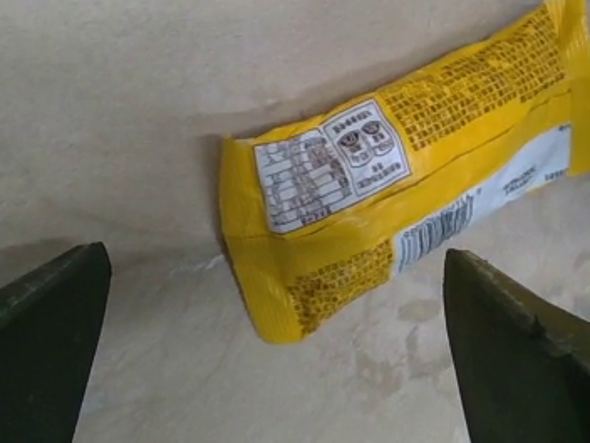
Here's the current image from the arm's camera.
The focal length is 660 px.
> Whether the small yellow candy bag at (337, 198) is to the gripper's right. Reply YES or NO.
YES
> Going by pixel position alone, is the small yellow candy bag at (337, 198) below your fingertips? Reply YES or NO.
NO.
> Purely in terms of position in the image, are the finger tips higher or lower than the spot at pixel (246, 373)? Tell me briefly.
The finger tips are higher in the image.
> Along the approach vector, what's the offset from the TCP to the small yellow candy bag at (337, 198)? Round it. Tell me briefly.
About 2cm.
